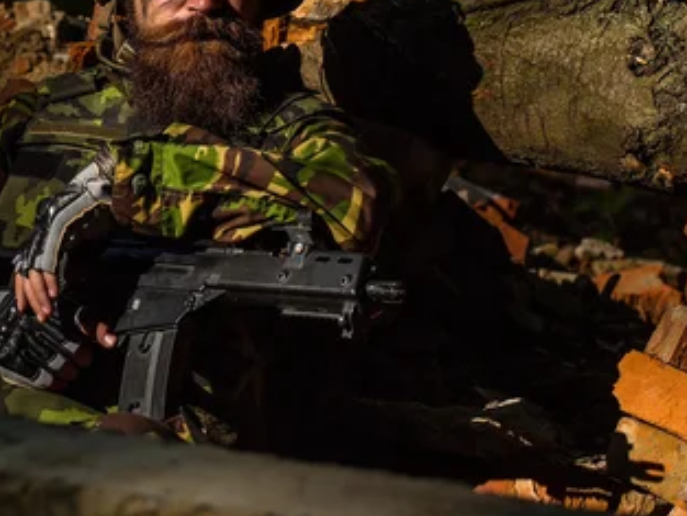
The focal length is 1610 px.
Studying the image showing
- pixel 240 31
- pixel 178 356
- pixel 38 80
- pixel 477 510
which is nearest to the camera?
pixel 477 510

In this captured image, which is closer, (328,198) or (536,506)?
(536,506)

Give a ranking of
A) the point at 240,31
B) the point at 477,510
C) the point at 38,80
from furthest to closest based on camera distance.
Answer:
1. the point at 38,80
2. the point at 240,31
3. the point at 477,510

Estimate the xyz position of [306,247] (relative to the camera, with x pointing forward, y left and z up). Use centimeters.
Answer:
(338, 8, 2)

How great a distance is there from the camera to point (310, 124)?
4021 mm

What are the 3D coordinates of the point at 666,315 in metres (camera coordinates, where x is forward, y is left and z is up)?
(4.28, -0.85, -0.15)

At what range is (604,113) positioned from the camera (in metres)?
4.18

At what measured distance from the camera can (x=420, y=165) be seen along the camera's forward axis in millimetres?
4755

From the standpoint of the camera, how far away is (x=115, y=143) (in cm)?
369

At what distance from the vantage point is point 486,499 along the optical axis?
231 cm

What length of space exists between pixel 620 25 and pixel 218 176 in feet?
3.88

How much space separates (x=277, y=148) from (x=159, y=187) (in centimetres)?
45

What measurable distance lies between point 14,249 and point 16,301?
0.38 meters

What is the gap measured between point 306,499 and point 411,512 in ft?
0.50

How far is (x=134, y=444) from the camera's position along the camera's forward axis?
2567 millimetres

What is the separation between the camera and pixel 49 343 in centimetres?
353

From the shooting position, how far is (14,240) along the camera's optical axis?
3.98m

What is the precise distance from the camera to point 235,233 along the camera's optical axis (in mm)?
3713

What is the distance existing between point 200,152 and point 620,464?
4.71 ft

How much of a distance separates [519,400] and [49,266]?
1.67 meters

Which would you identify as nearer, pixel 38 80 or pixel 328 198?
pixel 328 198

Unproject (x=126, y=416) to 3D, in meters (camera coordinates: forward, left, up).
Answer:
(3.22, 0.43, -0.32)

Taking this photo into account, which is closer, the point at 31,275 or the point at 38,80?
the point at 31,275
